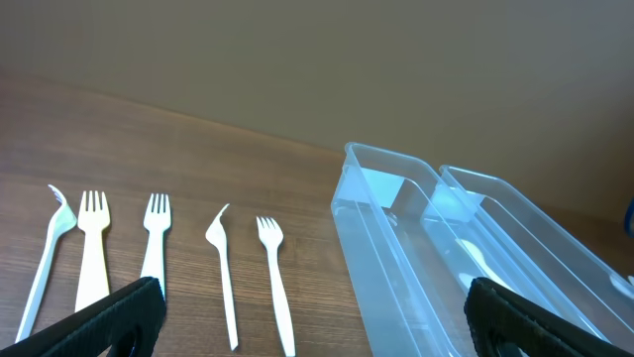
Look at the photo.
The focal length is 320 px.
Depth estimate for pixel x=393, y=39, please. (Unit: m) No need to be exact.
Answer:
0.55 metres
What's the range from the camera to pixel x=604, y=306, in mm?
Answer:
354 millimetres
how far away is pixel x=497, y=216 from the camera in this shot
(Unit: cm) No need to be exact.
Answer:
51 centimetres
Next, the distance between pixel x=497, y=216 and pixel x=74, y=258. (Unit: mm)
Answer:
552 millimetres
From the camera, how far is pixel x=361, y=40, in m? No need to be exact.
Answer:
0.55 metres
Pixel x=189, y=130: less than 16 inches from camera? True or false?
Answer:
False
